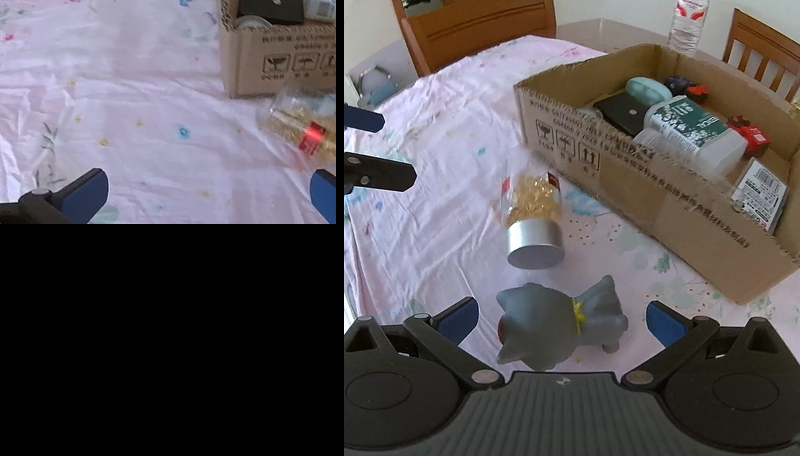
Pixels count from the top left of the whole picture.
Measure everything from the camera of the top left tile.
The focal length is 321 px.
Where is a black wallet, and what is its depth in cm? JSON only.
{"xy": [271, 5], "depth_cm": 30.9}
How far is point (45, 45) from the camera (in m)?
0.31
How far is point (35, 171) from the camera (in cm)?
22.3
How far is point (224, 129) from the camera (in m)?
0.25
